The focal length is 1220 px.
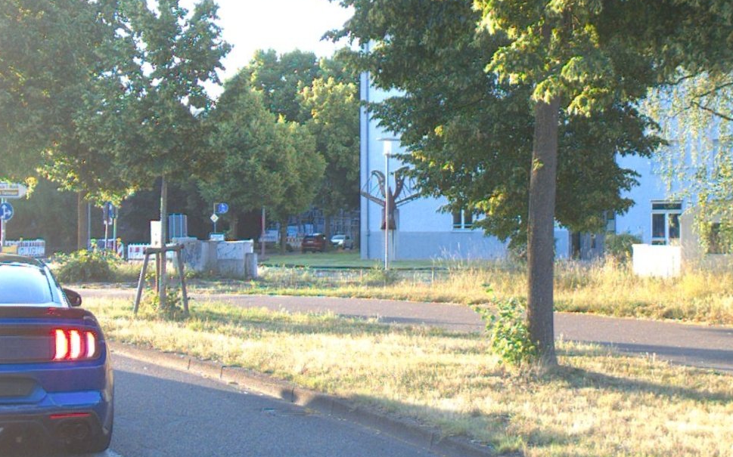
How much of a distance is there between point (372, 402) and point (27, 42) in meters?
18.4

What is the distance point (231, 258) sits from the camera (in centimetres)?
4004

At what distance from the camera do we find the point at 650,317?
18.8m

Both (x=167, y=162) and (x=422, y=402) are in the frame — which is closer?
(x=422, y=402)

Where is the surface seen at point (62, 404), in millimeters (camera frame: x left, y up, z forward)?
(1870, -1032, 7480)

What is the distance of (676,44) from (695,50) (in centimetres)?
24

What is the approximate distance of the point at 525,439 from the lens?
8.21m

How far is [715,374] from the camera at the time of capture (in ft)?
40.5

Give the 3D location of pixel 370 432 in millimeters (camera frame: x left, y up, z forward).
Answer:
(-30, -1483, 9312)

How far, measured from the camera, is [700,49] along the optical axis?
418 inches

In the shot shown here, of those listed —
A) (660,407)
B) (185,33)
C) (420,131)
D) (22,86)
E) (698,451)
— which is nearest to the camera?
(698,451)

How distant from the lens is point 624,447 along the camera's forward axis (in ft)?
25.5

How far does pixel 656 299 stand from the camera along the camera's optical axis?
20504mm

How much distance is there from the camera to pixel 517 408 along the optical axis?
375 inches

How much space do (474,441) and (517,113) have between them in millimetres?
16546

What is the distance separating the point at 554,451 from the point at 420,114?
18.0 m

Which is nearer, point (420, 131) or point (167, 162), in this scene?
point (167, 162)

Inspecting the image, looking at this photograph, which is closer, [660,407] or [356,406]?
[660,407]

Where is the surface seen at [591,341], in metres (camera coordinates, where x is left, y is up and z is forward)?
(-2.82, -1.35, 15.38)

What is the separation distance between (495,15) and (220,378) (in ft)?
15.1

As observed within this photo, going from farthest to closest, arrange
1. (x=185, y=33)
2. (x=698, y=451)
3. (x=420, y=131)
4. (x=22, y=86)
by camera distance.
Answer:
(x=22, y=86) > (x=420, y=131) > (x=185, y=33) > (x=698, y=451)

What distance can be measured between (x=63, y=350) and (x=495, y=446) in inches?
116

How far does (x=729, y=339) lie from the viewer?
15.7m
